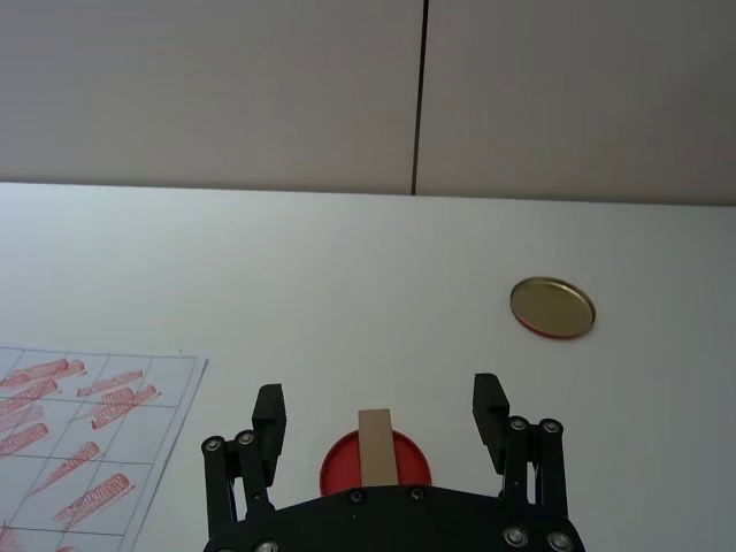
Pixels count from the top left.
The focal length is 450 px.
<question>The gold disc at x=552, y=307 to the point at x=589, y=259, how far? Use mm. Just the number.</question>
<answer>74</answer>
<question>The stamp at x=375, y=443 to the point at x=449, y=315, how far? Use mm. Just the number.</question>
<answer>139</answer>
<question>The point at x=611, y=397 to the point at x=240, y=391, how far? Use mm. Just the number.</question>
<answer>248</answer>
